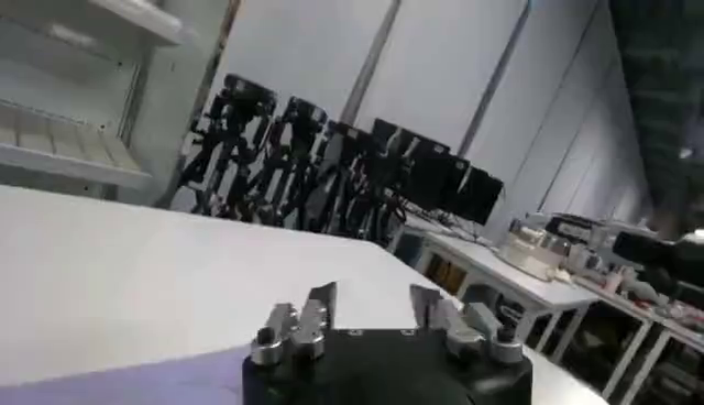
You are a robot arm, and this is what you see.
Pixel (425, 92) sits 238 centimeters from the camera.
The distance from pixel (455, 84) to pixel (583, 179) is 343 centimeters.
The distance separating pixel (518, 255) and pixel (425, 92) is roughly 123 centimeters.
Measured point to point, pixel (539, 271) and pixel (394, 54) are 139 centimeters apart.
